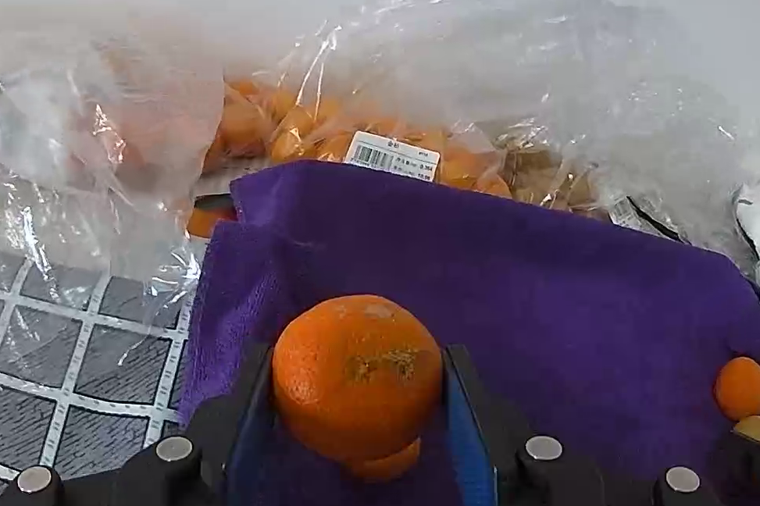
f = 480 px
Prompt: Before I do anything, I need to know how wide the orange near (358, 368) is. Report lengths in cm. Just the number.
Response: 3.9

